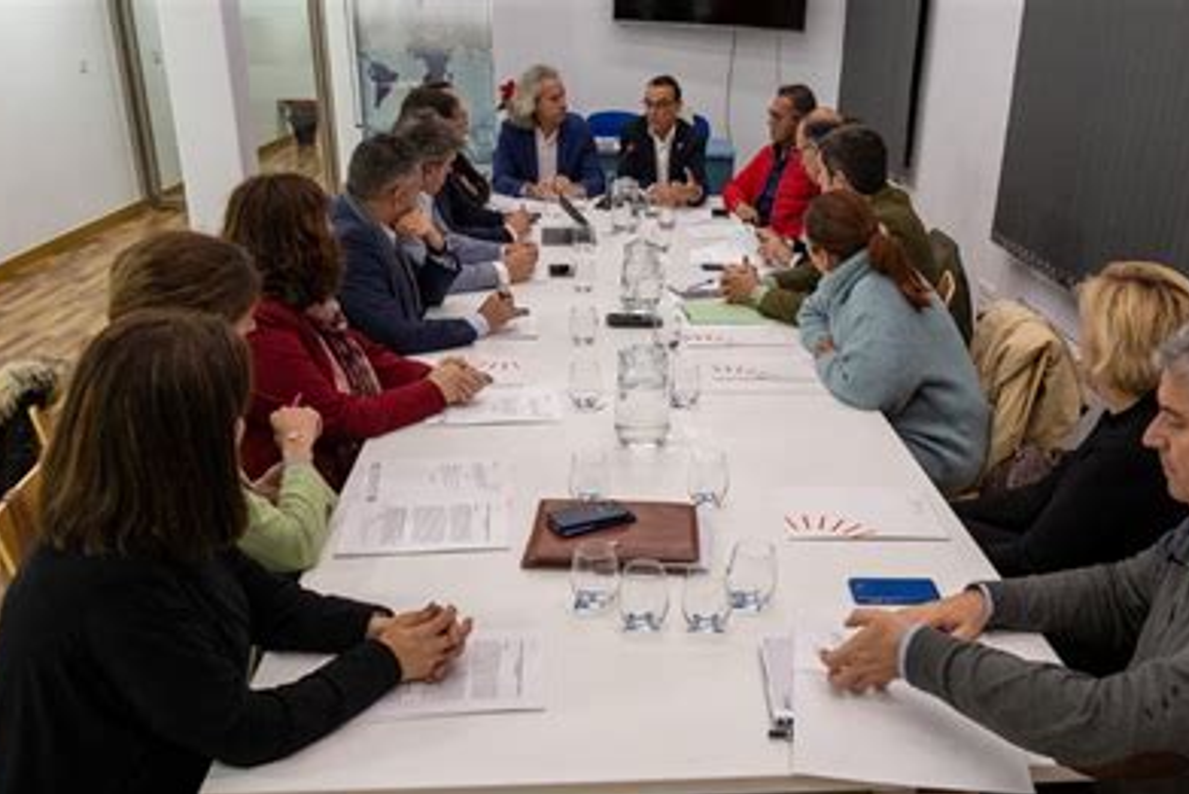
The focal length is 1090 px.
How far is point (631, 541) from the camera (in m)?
1.81
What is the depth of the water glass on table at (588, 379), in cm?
253.1
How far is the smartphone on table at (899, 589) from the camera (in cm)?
171.3
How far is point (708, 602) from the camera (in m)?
1.66
